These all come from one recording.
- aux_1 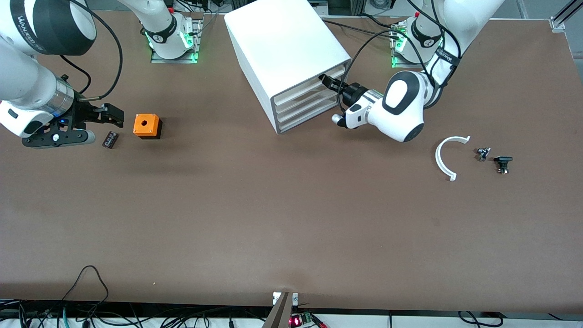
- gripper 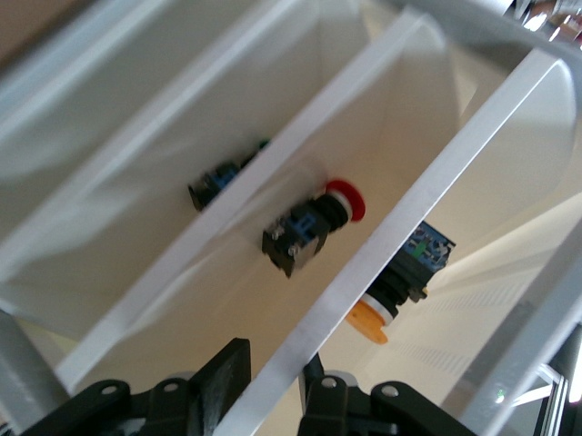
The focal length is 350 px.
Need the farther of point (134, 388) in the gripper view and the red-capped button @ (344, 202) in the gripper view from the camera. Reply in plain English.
Comparing how far point (134, 388) in the gripper view and the red-capped button @ (344, 202) in the gripper view are from the camera, the farther is the red-capped button @ (344, 202) in the gripper view.
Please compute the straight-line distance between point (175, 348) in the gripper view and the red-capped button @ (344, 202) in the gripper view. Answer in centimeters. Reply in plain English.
As the crow flies, point (175, 348) in the gripper view to the red-capped button @ (344, 202) in the gripper view is 15.4 cm.
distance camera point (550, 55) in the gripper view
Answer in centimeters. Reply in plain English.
The camera is separated from point (550, 55) in the gripper view by 17.7 cm.
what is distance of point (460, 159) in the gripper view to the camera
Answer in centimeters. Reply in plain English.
Point (460, 159) in the gripper view is at a depth of 16.1 cm.
